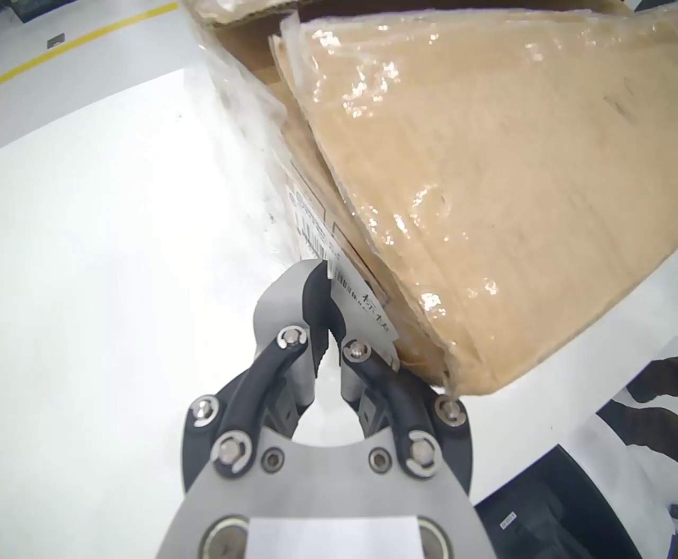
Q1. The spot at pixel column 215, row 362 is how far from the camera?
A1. roughly 8.8 inches

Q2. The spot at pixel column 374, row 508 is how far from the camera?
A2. roughly 2.0 inches

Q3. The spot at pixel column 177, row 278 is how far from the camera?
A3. roughly 9.6 inches

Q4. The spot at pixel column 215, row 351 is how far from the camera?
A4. roughly 8.9 inches

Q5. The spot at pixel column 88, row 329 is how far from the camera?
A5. roughly 9.0 inches

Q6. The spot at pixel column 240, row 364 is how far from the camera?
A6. roughly 8.8 inches

